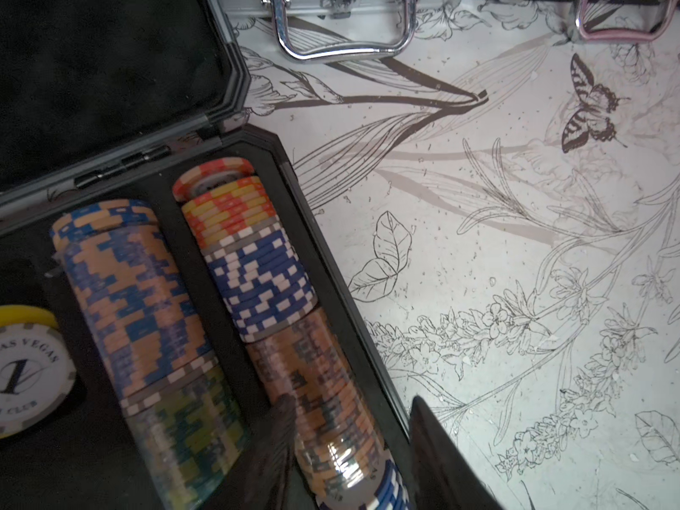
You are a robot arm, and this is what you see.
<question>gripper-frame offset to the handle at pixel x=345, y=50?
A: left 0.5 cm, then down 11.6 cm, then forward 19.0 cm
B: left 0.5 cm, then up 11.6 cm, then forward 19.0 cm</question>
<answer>B</answer>
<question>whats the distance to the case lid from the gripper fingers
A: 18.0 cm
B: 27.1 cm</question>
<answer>A</answer>
